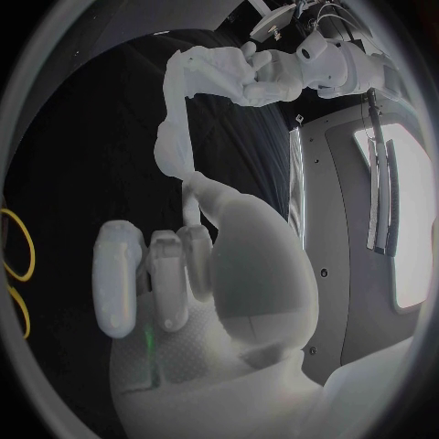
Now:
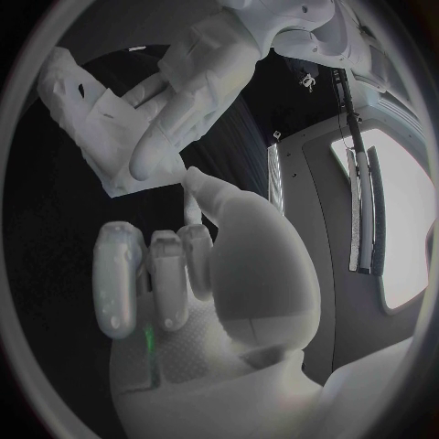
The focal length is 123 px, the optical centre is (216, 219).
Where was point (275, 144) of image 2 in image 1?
[297, 128]
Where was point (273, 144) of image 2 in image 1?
[295, 127]
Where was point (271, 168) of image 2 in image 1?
[293, 152]
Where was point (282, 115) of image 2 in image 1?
[304, 99]
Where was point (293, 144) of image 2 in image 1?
[315, 130]
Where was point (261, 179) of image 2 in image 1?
[283, 162]
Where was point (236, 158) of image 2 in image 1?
[261, 140]
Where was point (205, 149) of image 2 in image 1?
[233, 129]
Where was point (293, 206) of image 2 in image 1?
[314, 191]
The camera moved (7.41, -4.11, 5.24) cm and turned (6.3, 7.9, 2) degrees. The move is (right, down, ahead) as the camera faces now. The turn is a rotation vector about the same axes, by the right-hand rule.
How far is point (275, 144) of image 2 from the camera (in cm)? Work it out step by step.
Same point in image 1: (297, 128)
Lens distortion: too large to triangulate
Depth ≈ 239.7 cm
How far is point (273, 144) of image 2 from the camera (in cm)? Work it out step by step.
Same point in image 1: (295, 127)
Lens distortion: too large to triangulate
Depth ≈ 244.0 cm
